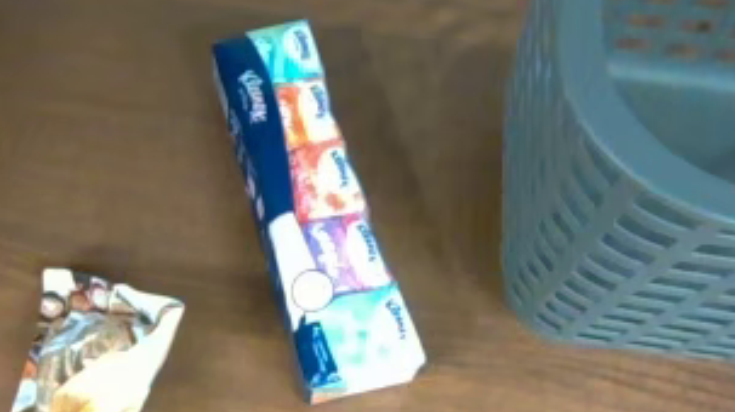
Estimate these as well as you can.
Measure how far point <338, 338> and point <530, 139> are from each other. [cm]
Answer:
approx 15.9 centimetres
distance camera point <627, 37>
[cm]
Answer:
Approximately 60.7 centimetres.
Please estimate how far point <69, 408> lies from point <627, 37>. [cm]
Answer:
Looks like 46.7 centimetres.
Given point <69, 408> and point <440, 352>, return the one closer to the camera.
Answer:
Point <69, 408> is nearer.
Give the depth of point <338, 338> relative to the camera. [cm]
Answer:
Around 47.2 centimetres.
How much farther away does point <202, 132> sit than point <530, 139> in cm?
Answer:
My estimate is 15.1 centimetres.
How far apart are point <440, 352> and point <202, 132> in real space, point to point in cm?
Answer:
~24.1 centimetres
